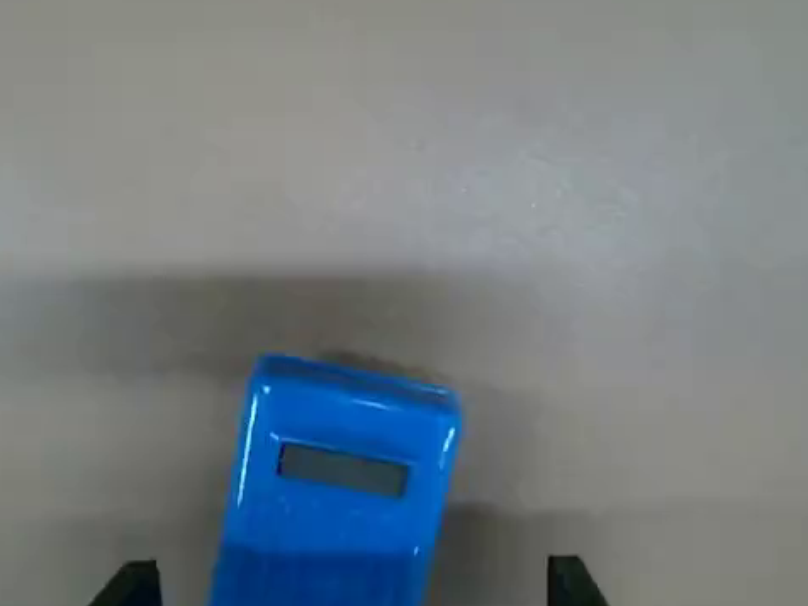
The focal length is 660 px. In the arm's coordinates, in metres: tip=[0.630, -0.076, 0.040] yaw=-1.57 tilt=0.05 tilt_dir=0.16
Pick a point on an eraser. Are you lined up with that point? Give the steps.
Eraser: pixel (330, 542)
Where the gripper would land: (360, 562)
Offset right in the image ≈ -0.007 m
Offset up in the image ≈ 0.005 m
Image right, in the arm's axes = (cos(yaw), sin(yaw)) = (cos(-1.57), sin(-1.57)) = (0.001, -1.000)
Image up, in the arm's axes = (-sin(yaw), cos(yaw)) = (1.000, 0.001)
Move = offset right * image right + offset up * image up = -0.007 * (0.001, -1.000) + 0.005 * (1.000, 0.001) = (0.005, 0.007) m
Goal = tip + move = (0.630, -0.076) + (0.005, 0.007) = (0.635, -0.069) m
Distance to move = sqrt(0.005^2 + 0.007^2) = 0.009 m
Lined up (within 0.02 m)? 0.009 < 0.02, so yes
